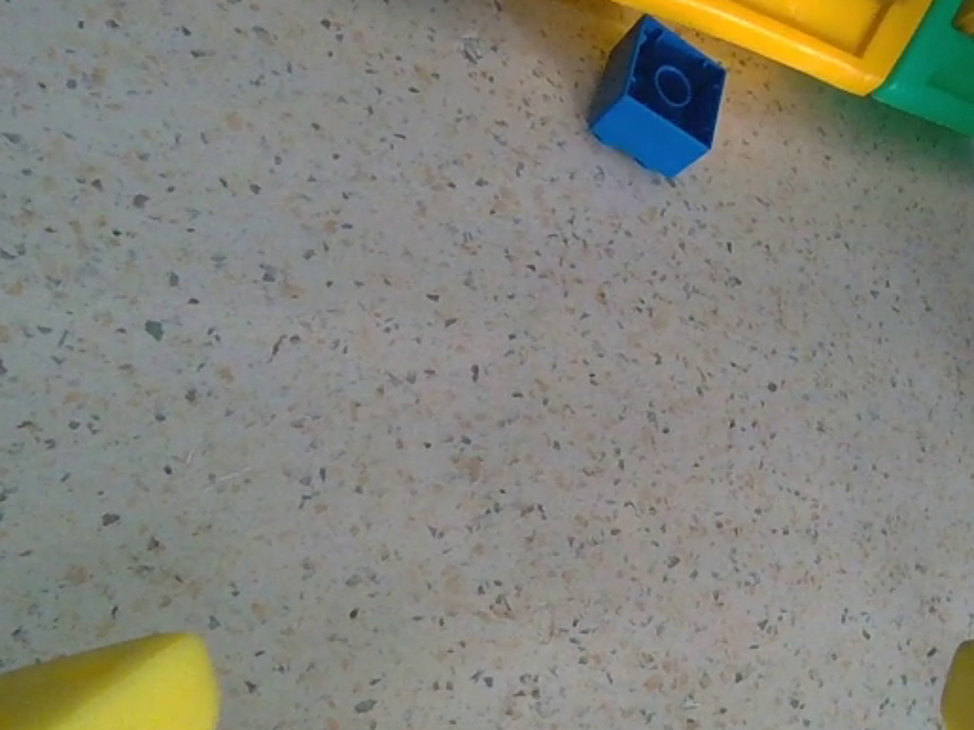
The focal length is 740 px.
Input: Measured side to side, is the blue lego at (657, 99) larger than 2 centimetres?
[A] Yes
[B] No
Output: A
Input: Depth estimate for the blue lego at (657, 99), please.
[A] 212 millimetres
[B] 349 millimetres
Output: A
